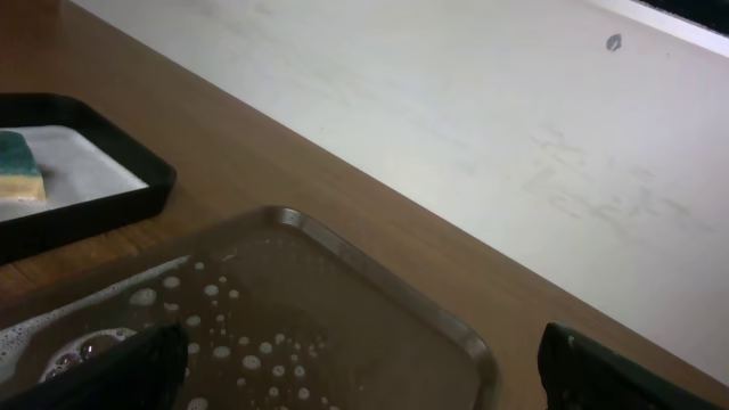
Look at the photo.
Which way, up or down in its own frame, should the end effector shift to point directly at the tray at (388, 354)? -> down
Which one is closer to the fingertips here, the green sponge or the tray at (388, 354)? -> the tray
